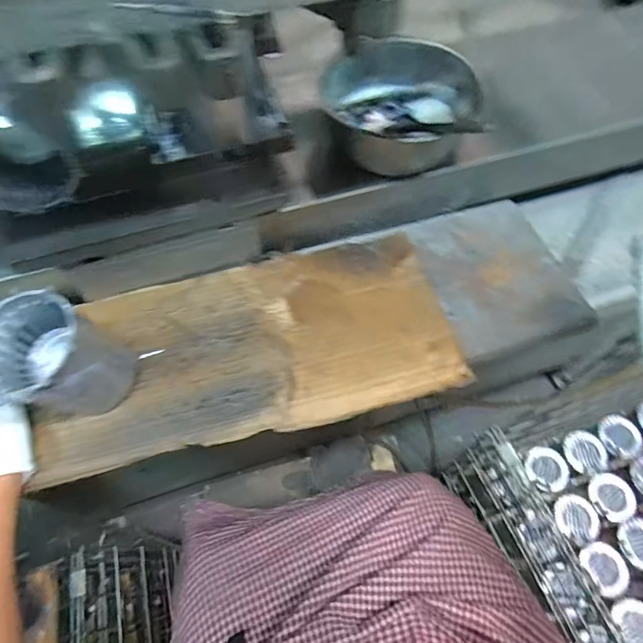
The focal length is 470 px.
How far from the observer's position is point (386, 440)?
45.06 inches

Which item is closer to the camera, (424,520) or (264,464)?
(424,520)

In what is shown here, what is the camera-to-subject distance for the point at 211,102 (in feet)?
1.52

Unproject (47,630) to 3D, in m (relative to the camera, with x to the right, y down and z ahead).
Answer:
(-0.364, 0.411, 0.620)

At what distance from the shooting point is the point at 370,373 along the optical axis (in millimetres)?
481

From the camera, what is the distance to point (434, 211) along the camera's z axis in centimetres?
62.4

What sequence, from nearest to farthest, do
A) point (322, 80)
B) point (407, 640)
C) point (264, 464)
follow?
point (407, 640) < point (322, 80) < point (264, 464)

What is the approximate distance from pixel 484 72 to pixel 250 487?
0.95 meters

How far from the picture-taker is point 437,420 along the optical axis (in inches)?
49.14

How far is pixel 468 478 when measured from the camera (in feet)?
3.33

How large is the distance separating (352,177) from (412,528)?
0.43 m

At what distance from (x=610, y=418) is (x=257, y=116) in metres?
0.96

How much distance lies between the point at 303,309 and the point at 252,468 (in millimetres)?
694

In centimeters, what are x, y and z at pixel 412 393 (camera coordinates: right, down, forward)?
(9.3, 7.4, 47.5)

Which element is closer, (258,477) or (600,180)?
(600,180)

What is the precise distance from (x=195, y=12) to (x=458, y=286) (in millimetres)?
397

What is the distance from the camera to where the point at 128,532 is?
108.8 cm

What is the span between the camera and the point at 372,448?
1148 mm

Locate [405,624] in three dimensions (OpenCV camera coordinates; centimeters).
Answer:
(8.5, 30.5, 47.0)

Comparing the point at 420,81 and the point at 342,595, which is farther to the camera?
the point at 420,81

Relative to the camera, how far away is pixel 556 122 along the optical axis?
26.41 inches

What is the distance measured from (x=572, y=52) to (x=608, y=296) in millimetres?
353

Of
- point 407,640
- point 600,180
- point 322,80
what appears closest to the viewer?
point 407,640
